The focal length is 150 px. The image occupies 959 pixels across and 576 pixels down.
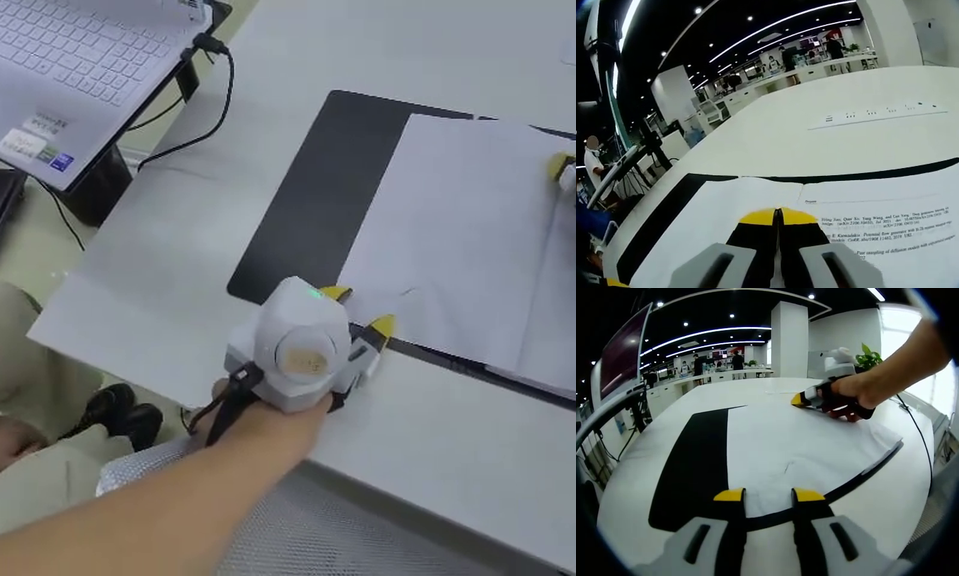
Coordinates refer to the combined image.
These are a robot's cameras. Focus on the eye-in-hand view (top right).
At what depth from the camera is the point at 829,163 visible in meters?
0.163

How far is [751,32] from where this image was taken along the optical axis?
4.063m

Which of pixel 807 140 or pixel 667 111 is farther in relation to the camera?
pixel 667 111

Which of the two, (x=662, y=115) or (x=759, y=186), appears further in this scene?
(x=662, y=115)

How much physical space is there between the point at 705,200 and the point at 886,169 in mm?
229

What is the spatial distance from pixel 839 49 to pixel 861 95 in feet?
13.574

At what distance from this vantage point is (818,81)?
65.2cm

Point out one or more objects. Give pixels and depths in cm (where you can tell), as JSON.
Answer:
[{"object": "printed page", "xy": [897, 211]}, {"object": "blank page", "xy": [713, 208], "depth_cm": 16.8}, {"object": "white power strip", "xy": [875, 115], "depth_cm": 20.4}]

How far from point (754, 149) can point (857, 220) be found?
225 mm

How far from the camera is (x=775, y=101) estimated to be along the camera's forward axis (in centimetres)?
58.9

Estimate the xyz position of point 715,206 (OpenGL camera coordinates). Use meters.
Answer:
(-0.067, -0.079, -0.171)

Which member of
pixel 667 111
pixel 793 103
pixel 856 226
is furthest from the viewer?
pixel 667 111

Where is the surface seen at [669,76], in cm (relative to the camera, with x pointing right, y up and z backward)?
(-310.0, 211.5, -361.9)

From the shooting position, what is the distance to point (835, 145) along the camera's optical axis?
0.612 ft

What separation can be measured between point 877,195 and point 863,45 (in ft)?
22.521

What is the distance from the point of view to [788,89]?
2.454 feet

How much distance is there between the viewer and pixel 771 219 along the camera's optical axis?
3.49 inches

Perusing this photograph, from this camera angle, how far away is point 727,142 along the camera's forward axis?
1.276 ft
